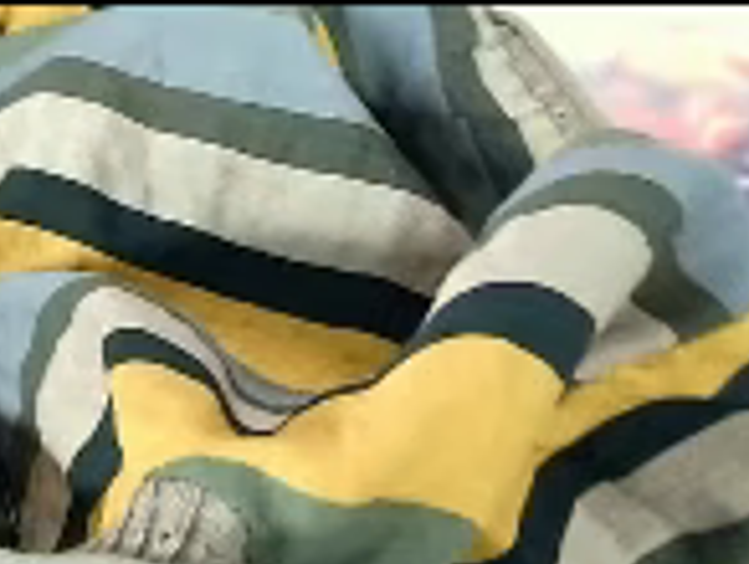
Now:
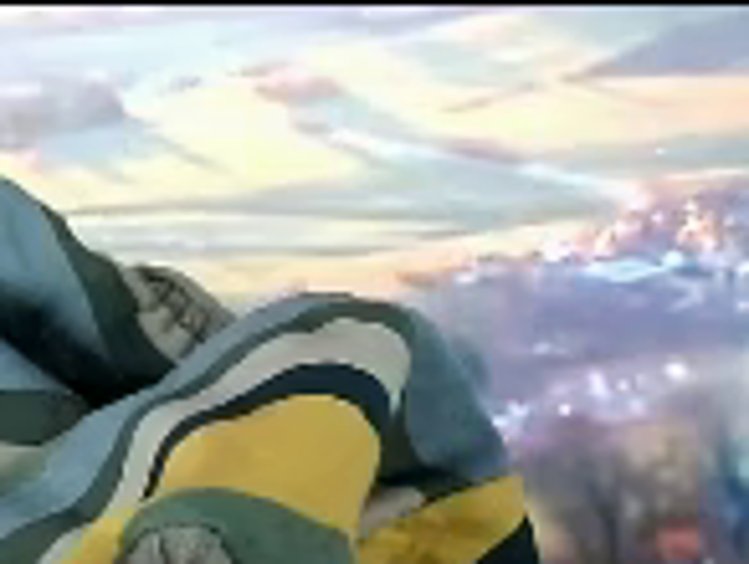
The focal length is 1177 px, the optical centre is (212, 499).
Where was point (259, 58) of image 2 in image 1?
out of view
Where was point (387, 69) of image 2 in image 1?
out of view
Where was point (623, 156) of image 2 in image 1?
out of view
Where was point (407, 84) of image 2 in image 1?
out of view
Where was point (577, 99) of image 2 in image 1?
out of view
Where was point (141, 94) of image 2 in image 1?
out of view
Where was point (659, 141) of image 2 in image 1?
out of view
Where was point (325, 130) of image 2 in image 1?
out of view
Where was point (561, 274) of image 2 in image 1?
out of view
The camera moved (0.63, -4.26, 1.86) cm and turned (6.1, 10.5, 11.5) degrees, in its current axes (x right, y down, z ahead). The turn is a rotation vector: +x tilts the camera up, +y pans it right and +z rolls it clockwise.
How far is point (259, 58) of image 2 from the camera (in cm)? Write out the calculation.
Same point in image 1: out of view, so can't triangulate
Depth ≈ 37.4 cm
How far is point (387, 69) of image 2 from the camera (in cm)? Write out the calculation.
Same point in image 1: out of view, so can't triangulate
Depth ≈ 37.7 cm
